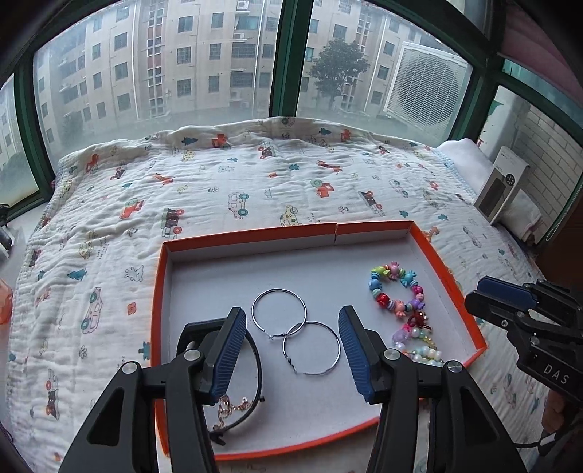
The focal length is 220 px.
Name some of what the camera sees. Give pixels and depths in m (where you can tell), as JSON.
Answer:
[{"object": "gold chain", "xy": [229, 405]}, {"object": "orange-rimmed tray", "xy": [158, 291], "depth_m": 0.169}, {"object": "colourful candy-bead bracelet", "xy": [396, 291]}, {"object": "grey box", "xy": [498, 188]}, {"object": "patterned quilt", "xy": [254, 188], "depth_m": 0.314}, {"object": "black band", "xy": [254, 367]}]

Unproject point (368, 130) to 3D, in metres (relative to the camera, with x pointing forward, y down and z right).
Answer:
(0.508, -0.329, 0.203)

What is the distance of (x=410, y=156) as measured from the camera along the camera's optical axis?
19.05 inches

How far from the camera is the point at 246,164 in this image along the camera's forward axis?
1.161 feet

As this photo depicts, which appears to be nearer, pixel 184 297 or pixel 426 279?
pixel 184 297

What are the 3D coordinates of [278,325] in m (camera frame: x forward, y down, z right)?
(0.191, 0.064, -0.012)

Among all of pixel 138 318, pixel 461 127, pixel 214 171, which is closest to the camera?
pixel 138 318

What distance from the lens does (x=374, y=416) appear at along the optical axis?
0.470ft

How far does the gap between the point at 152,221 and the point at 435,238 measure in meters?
0.41

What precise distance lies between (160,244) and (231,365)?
203 millimetres

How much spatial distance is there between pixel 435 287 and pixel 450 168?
18.22 inches

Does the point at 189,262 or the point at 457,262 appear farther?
the point at 457,262

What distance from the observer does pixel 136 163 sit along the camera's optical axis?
0.32 m

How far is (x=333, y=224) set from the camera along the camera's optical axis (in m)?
0.24

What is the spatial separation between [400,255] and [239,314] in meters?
0.23

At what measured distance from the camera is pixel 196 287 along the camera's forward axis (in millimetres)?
203

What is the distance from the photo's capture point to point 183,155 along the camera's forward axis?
351 millimetres

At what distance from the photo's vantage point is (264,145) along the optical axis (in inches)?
15.07
